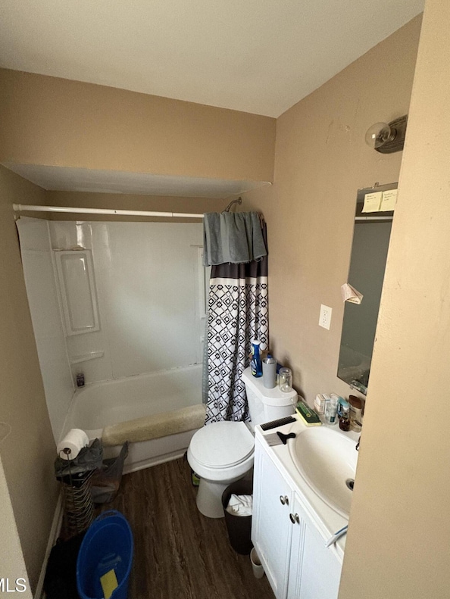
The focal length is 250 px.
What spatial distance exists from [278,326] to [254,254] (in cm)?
54

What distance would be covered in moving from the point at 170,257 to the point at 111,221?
0.62 m

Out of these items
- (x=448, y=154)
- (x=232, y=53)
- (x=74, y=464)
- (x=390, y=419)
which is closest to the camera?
(x=448, y=154)

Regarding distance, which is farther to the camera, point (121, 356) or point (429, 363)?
point (121, 356)

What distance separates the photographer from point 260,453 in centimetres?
124

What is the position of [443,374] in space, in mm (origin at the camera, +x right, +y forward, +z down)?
(336, 397, 114)

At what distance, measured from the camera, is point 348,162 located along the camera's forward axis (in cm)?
111

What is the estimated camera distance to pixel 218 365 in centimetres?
195

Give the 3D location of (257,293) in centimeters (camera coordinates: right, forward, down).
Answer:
(24, 187, -5)

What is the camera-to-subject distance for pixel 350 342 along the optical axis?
3.94ft

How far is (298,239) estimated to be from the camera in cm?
148

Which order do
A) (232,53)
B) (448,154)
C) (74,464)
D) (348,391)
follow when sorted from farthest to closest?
(74,464) > (348,391) > (232,53) > (448,154)

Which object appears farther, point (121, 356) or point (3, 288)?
point (121, 356)

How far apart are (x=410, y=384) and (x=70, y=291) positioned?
7.93ft

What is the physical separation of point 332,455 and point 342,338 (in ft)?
1.72

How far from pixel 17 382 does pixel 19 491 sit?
1.59 ft

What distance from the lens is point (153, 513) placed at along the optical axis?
1.70 metres

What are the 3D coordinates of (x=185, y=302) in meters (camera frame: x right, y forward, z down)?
(-0.42, 2.64, 0.03)

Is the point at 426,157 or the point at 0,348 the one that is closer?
the point at 426,157

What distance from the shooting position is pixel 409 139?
0.42 meters

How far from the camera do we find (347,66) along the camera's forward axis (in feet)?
3.51

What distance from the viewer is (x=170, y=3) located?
784mm

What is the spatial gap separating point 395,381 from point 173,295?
2276 millimetres
